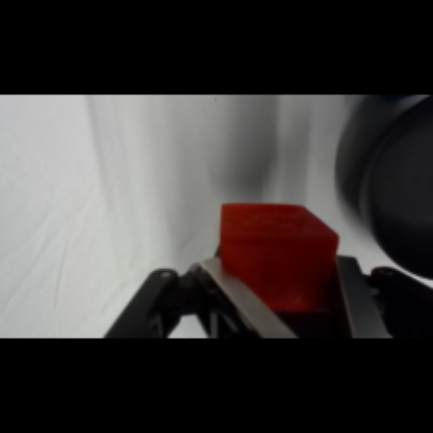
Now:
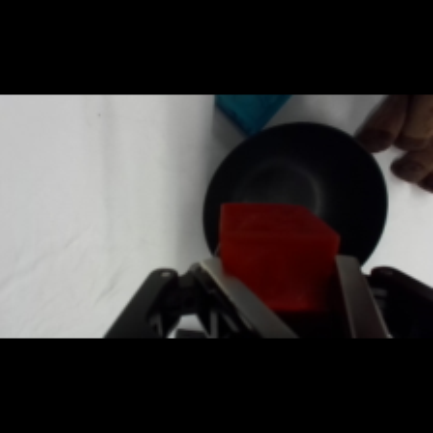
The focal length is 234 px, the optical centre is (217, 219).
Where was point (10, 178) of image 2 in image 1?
[122, 181]
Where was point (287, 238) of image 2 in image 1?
on the gripper
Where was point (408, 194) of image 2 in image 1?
out of view
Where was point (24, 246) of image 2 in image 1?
[138, 251]
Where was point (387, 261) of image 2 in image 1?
out of view
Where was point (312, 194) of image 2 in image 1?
out of view
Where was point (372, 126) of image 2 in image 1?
out of view
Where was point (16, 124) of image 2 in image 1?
[126, 122]
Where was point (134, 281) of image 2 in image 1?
hidden
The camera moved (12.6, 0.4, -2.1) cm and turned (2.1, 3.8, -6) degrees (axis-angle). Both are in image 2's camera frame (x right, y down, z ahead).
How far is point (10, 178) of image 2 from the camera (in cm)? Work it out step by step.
In image 1: (122, 181)
Lens distortion: small
Corrected for the turn = (122, 181) rotated by (-2.1, -3.8, 6) degrees = (108, 178)
Disparity in x = 108 - 10 = 98 px
Pixels from centre = 108 - 217 = -109 px
Depth = (focal length · move right - pixels from centre · move ahead) / disparity = (234 · 12.6 - (-109) · (-2.1)) / 98 = (2948.4 - 228.9) / 98 = 2719.5 / 98 = 27.8 cm
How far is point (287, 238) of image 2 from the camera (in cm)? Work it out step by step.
In image 1: it moves with the camera, so can't triangulate
Depth by eye ≈ 10.0 cm
